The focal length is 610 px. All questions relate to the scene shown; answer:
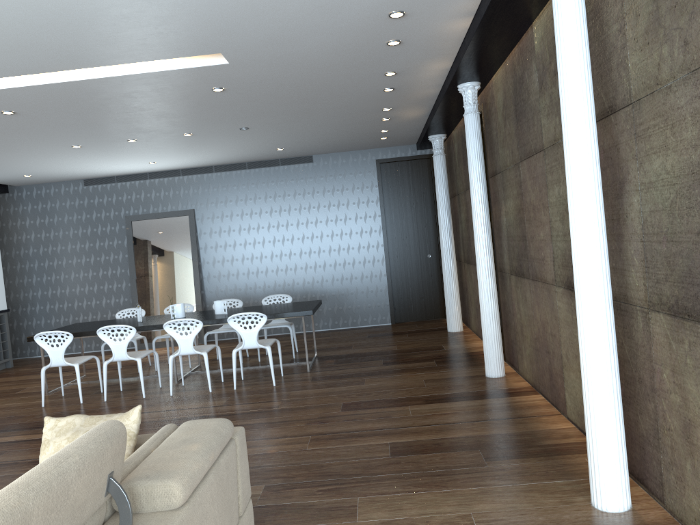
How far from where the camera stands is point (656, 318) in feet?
9.49

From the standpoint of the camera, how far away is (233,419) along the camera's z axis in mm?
5406

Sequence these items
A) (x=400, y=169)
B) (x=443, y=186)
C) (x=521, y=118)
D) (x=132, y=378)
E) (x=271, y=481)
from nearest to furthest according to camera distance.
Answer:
(x=271, y=481)
(x=521, y=118)
(x=132, y=378)
(x=443, y=186)
(x=400, y=169)

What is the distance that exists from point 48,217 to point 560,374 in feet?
30.1

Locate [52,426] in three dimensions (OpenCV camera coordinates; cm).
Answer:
(-148, 82, 301)

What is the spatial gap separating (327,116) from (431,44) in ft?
8.42

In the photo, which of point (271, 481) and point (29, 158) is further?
point (29, 158)

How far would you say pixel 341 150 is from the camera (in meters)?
10.0

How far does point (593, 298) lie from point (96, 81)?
421cm

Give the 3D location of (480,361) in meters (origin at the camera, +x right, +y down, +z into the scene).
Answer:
(1.46, 1.10, 6.78)

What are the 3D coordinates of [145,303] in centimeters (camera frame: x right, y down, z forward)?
(-349, 69, 1034)

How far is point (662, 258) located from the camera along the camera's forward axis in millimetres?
2774

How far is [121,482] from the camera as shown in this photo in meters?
2.26

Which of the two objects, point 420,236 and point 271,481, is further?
point 420,236

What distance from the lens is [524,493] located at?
11.0ft

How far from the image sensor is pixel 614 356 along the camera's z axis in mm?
3023

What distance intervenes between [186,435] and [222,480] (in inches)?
9.7

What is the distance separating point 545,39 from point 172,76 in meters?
2.98

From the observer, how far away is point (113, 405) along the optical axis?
6.42 m

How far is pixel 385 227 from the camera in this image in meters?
10.3

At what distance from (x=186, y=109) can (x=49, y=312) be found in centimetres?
612

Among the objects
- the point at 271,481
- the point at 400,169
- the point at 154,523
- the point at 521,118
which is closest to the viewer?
the point at 154,523

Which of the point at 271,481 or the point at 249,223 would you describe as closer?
the point at 271,481
